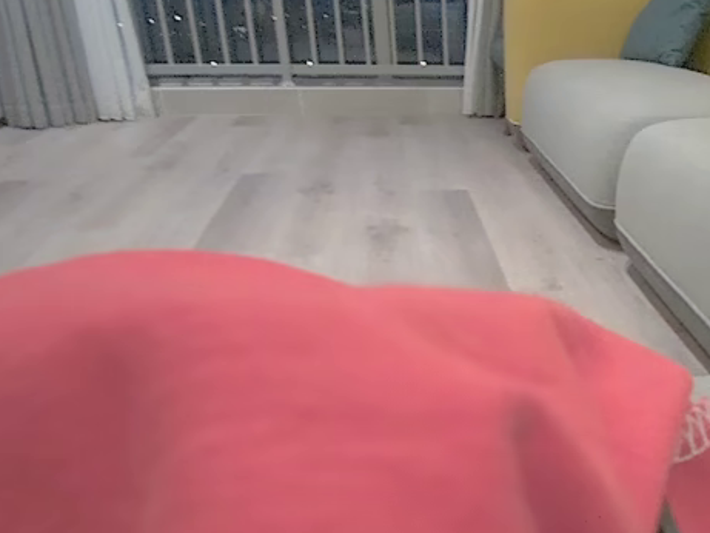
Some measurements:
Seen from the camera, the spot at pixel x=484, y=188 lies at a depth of 2.59 m.
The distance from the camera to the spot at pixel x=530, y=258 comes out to 1.91 m.
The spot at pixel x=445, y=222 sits 2.26 m from the camera.
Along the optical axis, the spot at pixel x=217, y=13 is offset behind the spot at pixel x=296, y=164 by 1.16 m.
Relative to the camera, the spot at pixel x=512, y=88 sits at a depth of 3.25 m.
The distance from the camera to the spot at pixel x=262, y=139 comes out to 3.55 m.
